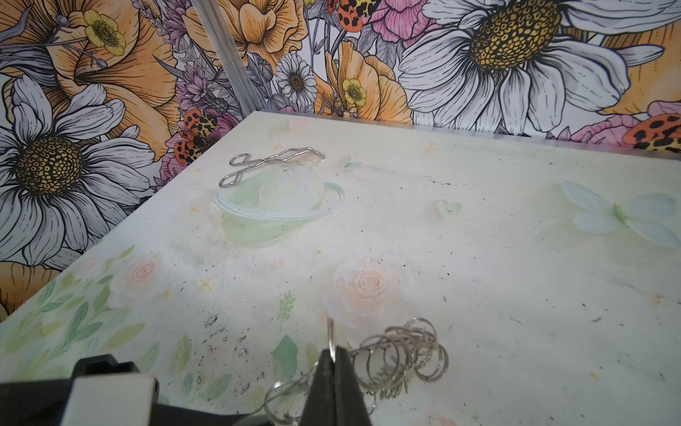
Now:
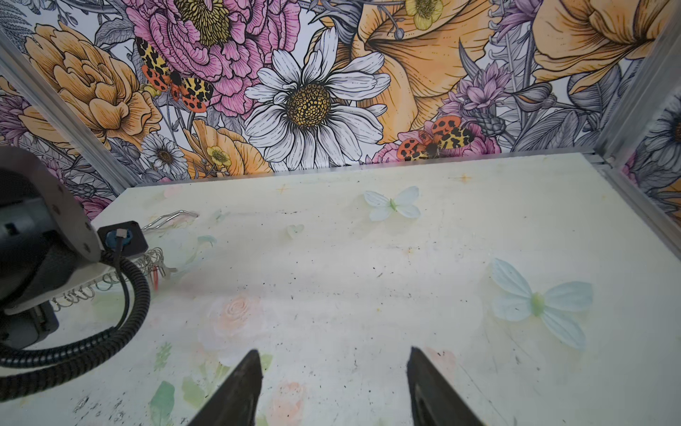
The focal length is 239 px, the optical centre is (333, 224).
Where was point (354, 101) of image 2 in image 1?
[602, 36]
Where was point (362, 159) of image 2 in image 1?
[555, 131]
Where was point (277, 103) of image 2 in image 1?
[463, 28]
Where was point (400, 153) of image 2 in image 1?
[633, 134]
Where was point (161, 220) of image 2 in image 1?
[289, 154]
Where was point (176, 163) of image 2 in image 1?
[304, 93]
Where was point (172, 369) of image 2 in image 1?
[295, 326]
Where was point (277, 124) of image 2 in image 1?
[448, 59]
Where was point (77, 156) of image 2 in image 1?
[219, 68]
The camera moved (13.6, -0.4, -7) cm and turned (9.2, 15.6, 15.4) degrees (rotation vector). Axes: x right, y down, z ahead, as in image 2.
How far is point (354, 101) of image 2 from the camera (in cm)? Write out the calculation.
In image 1: (602, 36)
Lens distortion: small, but non-square pixels can throw off triangulation
Depth ≈ 48.3 cm
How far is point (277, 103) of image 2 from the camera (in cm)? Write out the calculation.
In image 1: (463, 28)
Lens distortion: small, but non-square pixels can throw off triangulation
Depth ≈ 51.2 cm
